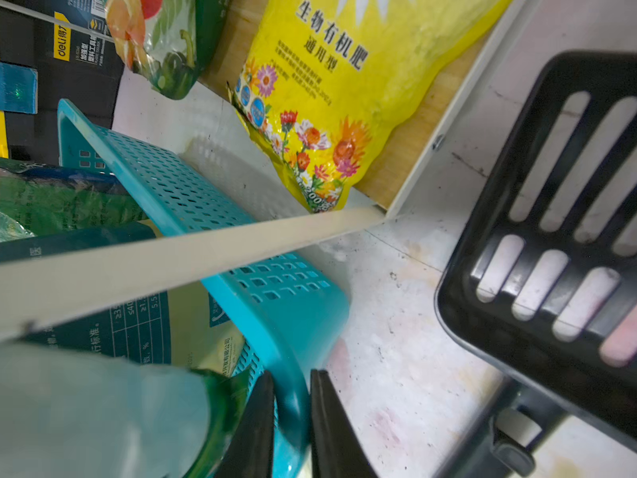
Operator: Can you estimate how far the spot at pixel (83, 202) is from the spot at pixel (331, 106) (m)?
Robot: ~0.248 m
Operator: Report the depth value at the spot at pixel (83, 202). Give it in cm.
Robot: ~22.5 cm
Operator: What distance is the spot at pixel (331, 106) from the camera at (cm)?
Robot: ~12.3 cm
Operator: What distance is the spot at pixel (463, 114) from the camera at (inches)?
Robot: ~5.7 in
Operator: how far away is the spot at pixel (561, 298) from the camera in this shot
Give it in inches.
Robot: ~5.3 in
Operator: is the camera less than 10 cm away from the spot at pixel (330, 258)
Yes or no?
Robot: no
